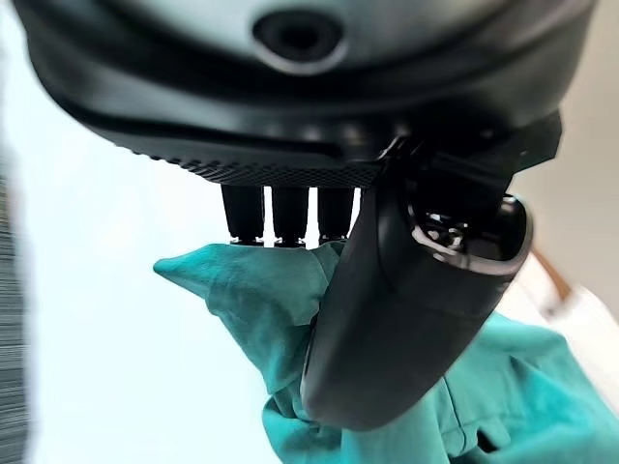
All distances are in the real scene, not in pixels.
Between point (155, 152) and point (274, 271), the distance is 55 mm.
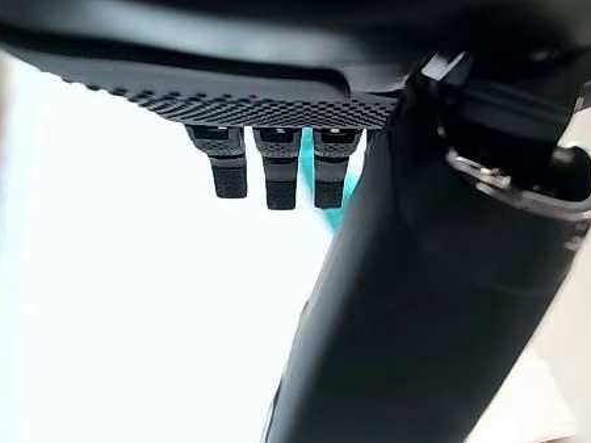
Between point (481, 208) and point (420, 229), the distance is 10 mm.
